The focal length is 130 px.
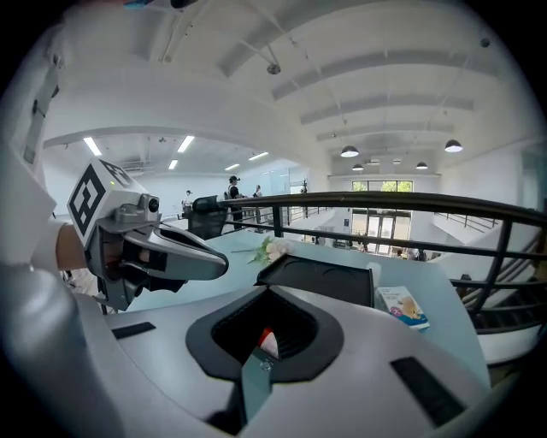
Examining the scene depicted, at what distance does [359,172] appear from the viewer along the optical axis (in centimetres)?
517.7

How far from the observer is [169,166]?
4.089m

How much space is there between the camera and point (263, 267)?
465 millimetres

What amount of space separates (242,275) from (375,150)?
21.921 ft

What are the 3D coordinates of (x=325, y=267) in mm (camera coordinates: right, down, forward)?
(145, 119, 310)

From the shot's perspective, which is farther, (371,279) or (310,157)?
(310,157)

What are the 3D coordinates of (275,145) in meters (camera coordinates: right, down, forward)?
(0.170, -2.068, 3.225)

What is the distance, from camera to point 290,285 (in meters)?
0.260

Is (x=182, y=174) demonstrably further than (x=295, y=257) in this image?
Yes

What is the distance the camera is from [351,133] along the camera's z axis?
12.222 feet

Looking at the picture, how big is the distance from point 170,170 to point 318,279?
6051 mm

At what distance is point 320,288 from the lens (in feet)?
0.781

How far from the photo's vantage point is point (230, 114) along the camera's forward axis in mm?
2124

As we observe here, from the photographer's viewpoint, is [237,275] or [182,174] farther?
[182,174]

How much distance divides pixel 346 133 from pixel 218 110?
442.1 cm

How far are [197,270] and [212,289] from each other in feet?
1.039

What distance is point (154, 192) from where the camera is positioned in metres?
3.961
